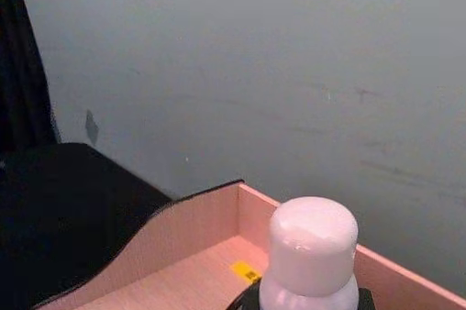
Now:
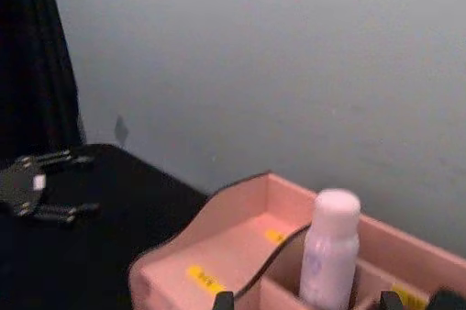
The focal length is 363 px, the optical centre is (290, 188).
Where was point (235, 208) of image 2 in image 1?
[190, 231]
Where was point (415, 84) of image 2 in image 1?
[448, 50]
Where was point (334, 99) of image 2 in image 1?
[330, 79]
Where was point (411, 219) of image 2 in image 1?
[439, 248]
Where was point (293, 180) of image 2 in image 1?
[279, 188]
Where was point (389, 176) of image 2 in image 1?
[408, 186]
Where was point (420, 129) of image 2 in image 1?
[456, 118]
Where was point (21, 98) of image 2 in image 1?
out of view
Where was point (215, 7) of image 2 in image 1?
out of view
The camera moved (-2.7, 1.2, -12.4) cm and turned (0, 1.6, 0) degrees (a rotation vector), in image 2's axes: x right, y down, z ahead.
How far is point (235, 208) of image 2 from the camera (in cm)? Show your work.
Match in image 1: (190, 231)
Lens distortion: small
Corrected for the turn = (190, 231) rotated by (0, -1.6, 0) degrees = (179, 231)
Disparity in x = 179 - 235 = -56 px
Pixels from centre = 179 - 290 = -111 px
Depth = (focal length × move right - pixels from centre × move ahead) / disparity = (363 × (-2.7) - (-111) × (-12.4)) / (-56) = (-980.1 - 1376.4) / (-56) = -2356.5 / (-56) = 42.1 cm
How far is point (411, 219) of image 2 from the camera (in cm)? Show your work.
Match in image 1: (439, 248)
Lens distortion: small
Corrected for the turn = (439, 248) rotated by (0, -1.6, 0) degrees = (427, 247)
Disparity in y = 247 - 219 = 28 px
Pixels from centre = 247 - 188 = 59 px
Depth = (focal length × move down - pixels from centre × move ahead) / disparity = (363 × 1.2 - 59 × (-12.4)) / 28 = (435.6 - (-731.6)) / 28 = 1167.2 / 28 = 41.7 cm
